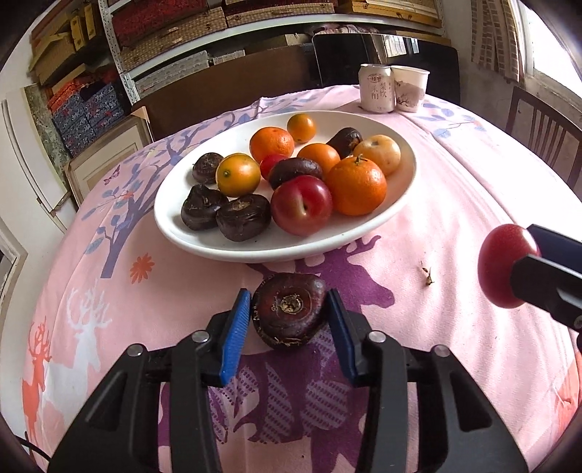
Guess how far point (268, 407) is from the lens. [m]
0.096
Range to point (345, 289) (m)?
0.134
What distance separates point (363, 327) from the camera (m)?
0.085
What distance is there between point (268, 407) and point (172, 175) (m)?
0.237
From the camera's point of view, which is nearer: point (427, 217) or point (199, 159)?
point (427, 217)
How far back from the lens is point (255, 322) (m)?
0.113
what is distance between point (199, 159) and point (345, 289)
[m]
0.210
